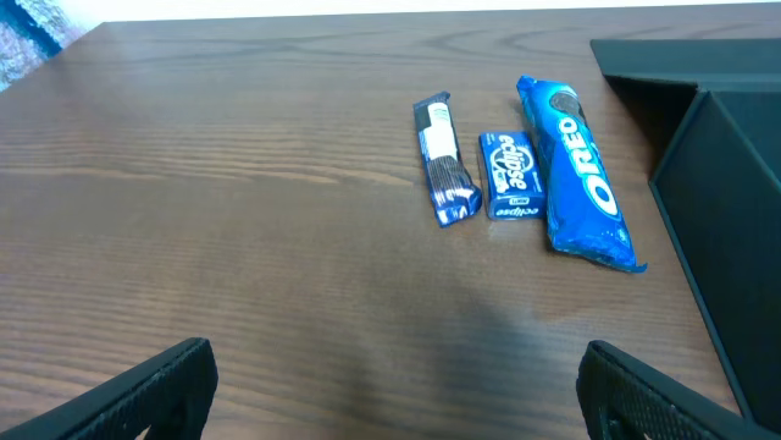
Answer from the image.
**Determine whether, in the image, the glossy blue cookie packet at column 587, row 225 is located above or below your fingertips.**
Above

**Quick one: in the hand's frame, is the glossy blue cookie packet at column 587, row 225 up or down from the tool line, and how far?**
Down 0.033 m

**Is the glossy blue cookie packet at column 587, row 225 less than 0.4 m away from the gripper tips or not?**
Yep

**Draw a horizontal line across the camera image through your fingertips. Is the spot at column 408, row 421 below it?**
Yep

